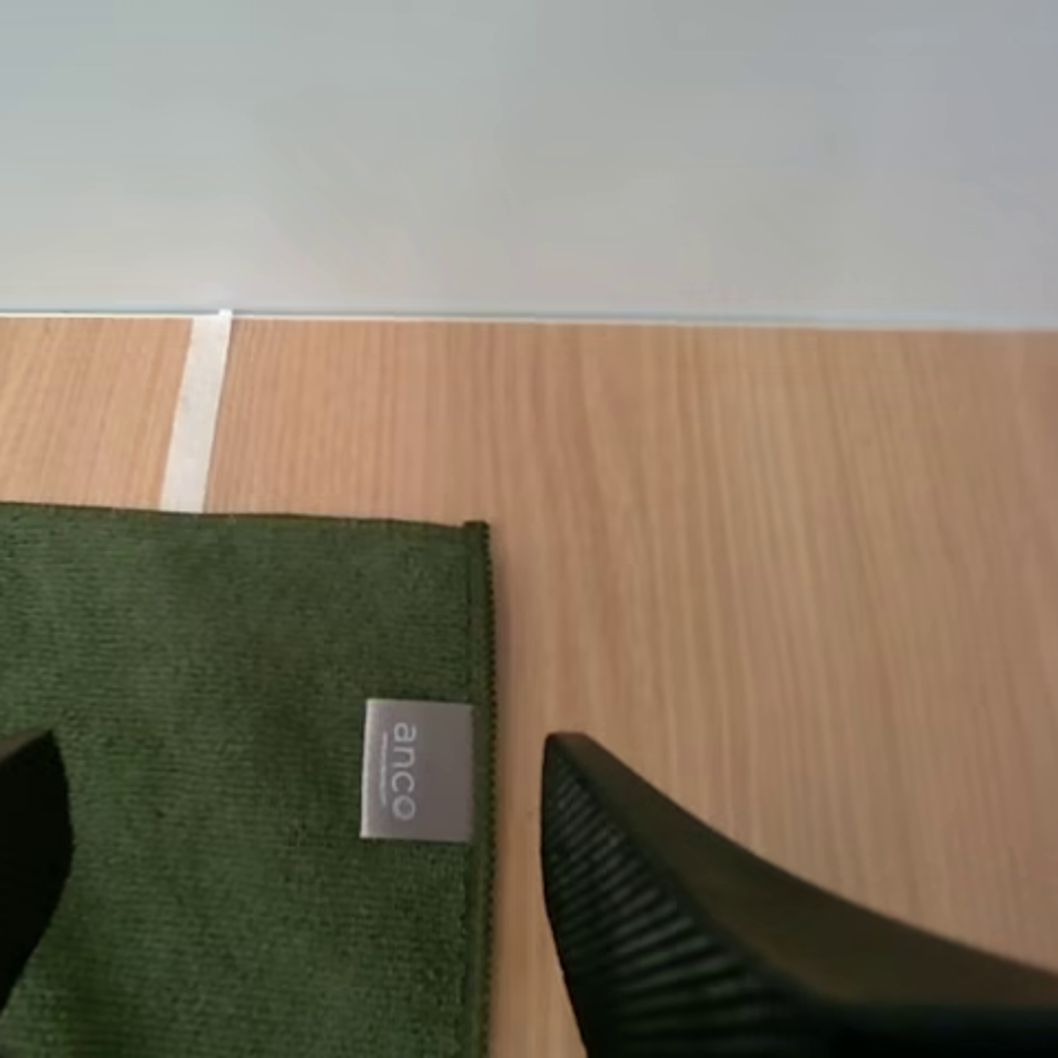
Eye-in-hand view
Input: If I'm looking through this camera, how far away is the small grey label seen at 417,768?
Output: 20 centimeters
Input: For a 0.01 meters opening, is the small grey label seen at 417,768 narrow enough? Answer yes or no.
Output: no
